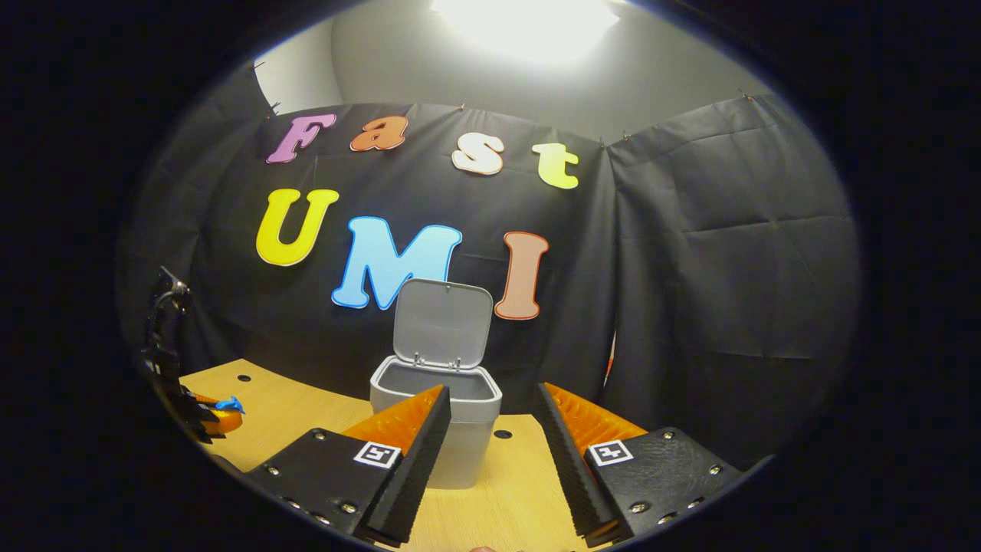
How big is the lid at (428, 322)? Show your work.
Physical size: about 19.5 cm
Endpoints: (395, 318), (488, 330)
Size in the image = sqrt((488 - 395)^2 + (330 - 318)^2) = 94 px
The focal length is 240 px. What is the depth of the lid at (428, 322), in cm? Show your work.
Distance from the camera = focal length * physical size / size in the image = 240 * 19.5 / 94 = 49.8 cm
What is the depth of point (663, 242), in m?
0.607
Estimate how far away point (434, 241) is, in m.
0.673
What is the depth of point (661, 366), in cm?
54.5
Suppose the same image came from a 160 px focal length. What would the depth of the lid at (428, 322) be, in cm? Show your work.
Distance from the camera = focal length * physical size / size in the image = 160 * 19.5 / 94 = 33.2 cm
